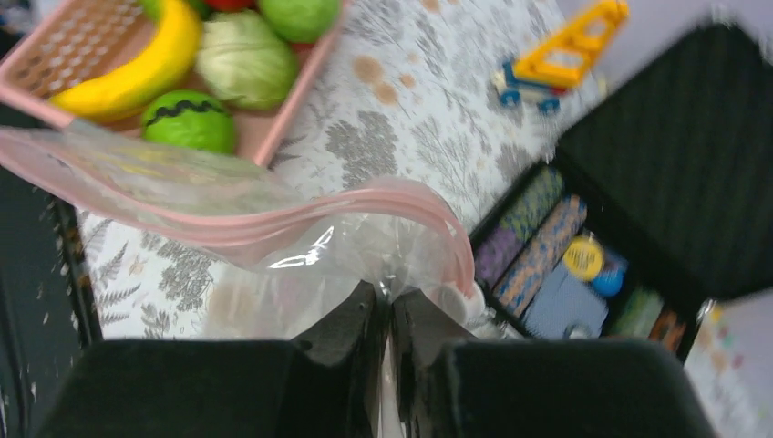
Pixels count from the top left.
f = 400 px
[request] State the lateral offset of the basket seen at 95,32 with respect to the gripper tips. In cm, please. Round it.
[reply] left: 28
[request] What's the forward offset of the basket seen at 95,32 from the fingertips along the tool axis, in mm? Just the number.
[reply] 296
